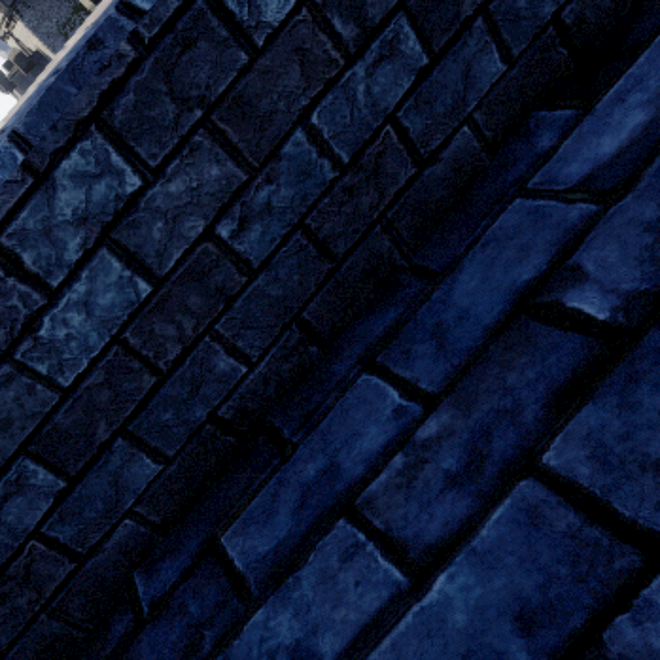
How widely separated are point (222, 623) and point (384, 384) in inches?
29.0

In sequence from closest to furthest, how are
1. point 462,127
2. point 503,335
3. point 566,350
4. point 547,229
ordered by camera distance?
point 566,350, point 503,335, point 547,229, point 462,127

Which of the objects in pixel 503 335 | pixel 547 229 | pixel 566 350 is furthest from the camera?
pixel 547 229

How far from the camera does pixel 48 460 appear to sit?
4.90 ft

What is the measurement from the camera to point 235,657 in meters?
1.34

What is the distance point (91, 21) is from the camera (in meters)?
1.71

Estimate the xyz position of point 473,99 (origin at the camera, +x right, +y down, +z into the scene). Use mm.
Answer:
(389, -644, 1857)

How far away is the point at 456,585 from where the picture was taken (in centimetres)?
117

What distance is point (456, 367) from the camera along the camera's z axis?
154cm

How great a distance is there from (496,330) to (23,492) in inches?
50.6

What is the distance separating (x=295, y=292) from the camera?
68.5 inches

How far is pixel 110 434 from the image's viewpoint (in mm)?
1567

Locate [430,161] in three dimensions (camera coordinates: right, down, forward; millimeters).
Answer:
(271, -473, 1845)

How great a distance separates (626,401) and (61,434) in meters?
1.29

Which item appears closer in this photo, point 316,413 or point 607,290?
point 607,290

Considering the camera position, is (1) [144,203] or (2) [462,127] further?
(2) [462,127]

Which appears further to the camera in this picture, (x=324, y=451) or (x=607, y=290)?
(x=324, y=451)

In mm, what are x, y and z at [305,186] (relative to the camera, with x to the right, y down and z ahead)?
(-76, -377, 1660)

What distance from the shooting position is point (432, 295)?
68.1 inches

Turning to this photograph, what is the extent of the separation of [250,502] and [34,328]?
0.73 meters

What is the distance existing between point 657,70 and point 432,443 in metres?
1.16

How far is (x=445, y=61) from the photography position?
177 centimetres

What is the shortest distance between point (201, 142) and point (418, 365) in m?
0.78
